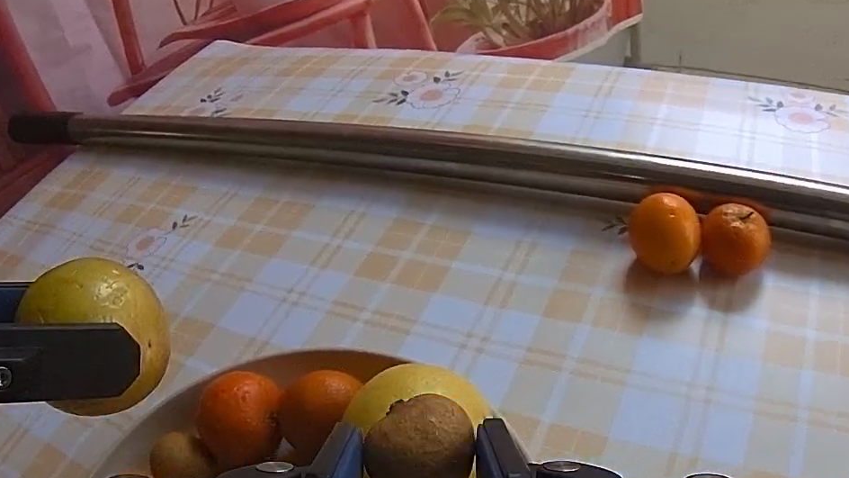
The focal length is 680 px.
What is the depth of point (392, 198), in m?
0.407
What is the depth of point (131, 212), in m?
0.458
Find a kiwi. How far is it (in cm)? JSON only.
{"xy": [422, 444], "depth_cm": 13.0}
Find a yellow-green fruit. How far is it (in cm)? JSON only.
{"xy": [87, 289], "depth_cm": 17.5}
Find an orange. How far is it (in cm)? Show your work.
Pixel: (662, 224)
Endpoints: (664, 192), (664, 274)
Size in pixels = 274 - 192 = 82 px
Real size ≈ 3.9 cm
Depth = focal length × real size / size in pixels = 680 × 3.9 / 82 = 32.3 cm
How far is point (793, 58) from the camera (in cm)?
123.9
